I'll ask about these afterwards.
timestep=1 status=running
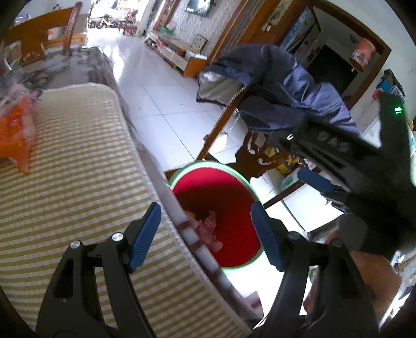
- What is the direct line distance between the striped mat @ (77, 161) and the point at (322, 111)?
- Approx. 0.56 metres
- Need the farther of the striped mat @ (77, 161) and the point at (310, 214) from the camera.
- The point at (310, 214)
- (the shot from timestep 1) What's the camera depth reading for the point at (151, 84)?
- Approx. 1.76 metres
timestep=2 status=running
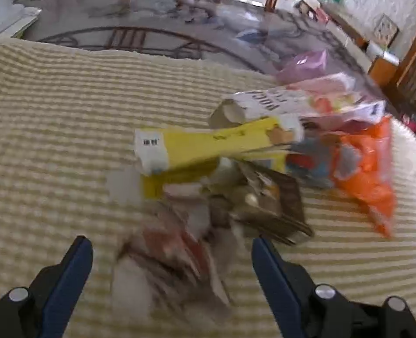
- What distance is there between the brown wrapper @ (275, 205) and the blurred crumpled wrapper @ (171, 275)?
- Approx. 0.08 metres
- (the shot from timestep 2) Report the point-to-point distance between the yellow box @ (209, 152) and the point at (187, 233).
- Approx. 0.06 metres
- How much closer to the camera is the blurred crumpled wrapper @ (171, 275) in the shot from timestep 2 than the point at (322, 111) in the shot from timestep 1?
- 0.23 metres
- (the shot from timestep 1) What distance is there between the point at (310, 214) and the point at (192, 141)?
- Approx. 1.42 metres
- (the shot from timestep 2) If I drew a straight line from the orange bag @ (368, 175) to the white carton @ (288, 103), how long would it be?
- Approx. 0.09 metres
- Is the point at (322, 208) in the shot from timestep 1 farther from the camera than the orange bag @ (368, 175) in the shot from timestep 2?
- Yes
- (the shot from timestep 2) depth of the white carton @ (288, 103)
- Approx. 0.21 metres
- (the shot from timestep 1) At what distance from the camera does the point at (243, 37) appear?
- Approx. 1.64 metres
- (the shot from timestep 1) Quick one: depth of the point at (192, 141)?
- Approx. 1.45 metres
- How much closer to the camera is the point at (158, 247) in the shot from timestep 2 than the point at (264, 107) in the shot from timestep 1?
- 0.32 metres
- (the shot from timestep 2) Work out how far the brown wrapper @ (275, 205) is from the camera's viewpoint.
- Approx. 0.16 metres
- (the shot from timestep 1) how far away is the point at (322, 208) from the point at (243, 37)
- Approx. 2.30 metres
